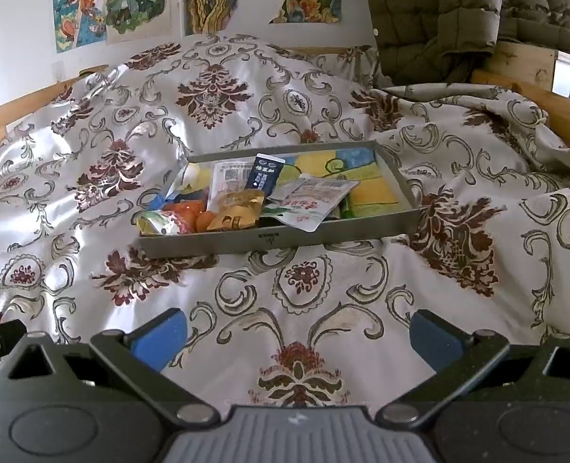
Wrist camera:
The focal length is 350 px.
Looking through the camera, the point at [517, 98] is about 43 centimeters away.
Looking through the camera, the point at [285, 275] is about 37 centimeters away.
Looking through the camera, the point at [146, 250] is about 43 centimeters away.
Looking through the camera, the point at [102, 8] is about 97 centimeters away.
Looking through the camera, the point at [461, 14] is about 51 centimeters away.
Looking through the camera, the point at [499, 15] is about 47 centimeters away.
